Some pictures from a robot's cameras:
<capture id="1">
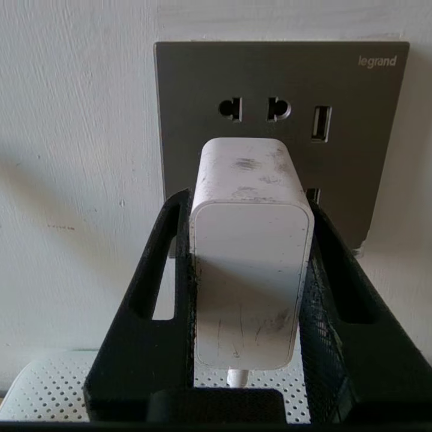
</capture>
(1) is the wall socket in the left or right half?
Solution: right
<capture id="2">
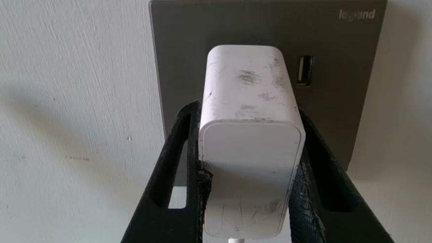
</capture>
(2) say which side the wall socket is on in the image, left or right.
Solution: right
